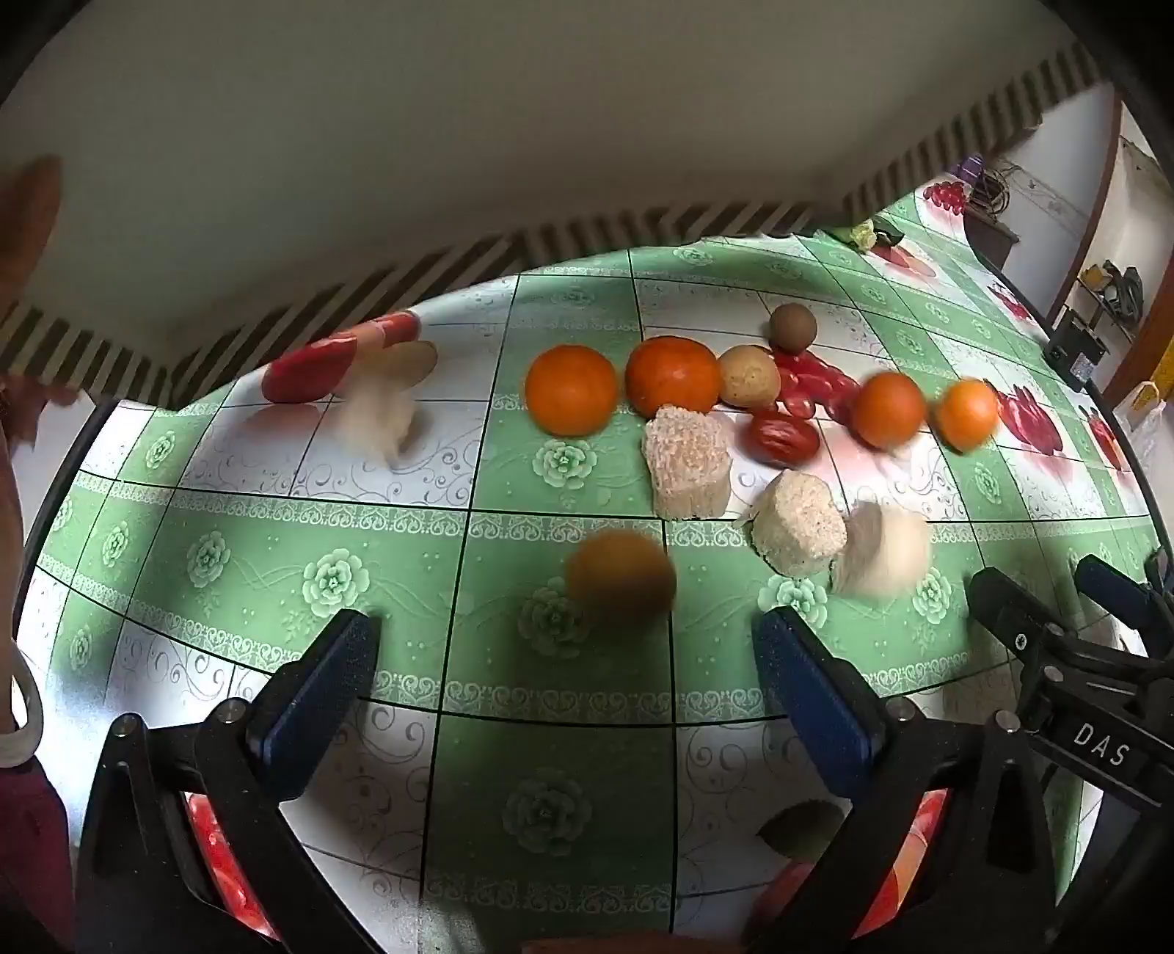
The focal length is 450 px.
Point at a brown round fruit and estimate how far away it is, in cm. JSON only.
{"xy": [622, 577], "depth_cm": 10.7}
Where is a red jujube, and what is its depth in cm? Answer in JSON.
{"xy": [782, 439], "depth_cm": 13.3}
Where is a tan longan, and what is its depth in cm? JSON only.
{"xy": [749, 376], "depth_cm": 14.5}
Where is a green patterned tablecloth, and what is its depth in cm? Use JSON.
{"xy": [294, 529], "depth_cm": 12.8}
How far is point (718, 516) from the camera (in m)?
0.131
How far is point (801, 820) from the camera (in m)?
0.077
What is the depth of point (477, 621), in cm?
11.3
